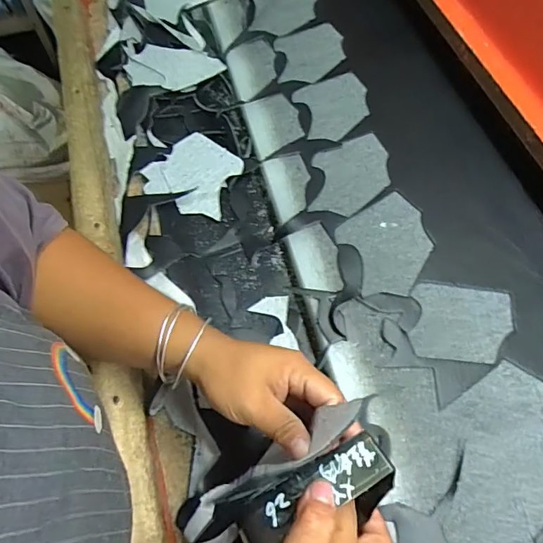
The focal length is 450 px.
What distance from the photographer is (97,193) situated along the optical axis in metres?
0.52

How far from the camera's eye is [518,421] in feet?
1.39

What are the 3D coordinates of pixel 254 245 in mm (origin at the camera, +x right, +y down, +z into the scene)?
(-21, -31, 553)

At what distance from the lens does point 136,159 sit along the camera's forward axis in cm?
58.5

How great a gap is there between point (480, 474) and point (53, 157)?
1.49m

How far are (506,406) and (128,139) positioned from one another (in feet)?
1.77

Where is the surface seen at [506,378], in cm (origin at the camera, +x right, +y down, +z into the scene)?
(22.8, 10.3, 44.1)

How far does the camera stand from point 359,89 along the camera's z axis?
2.050 feet

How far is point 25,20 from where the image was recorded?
146.8 cm

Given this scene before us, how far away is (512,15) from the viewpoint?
3.582 ft

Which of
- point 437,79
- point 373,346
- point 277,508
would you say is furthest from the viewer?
point 437,79

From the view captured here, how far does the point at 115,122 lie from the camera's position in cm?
61.0

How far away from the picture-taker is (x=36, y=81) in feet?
4.85

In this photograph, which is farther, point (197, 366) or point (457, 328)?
point (457, 328)

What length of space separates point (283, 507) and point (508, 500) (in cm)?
22.9

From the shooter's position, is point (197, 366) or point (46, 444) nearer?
point (46, 444)

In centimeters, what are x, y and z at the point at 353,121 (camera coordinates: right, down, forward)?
(10.9, -19.9, 60.1)

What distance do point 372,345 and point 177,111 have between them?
1.383 ft

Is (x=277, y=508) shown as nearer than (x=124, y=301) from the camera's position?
Yes

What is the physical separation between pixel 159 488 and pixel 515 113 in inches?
21.71

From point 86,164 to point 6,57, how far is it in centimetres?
126.3

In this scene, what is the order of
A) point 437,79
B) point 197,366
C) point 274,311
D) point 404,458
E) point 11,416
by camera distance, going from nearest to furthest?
point 11,416, point 197,366, point 404,458, point 274,311, point 437,79

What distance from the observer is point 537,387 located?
43.4 cm
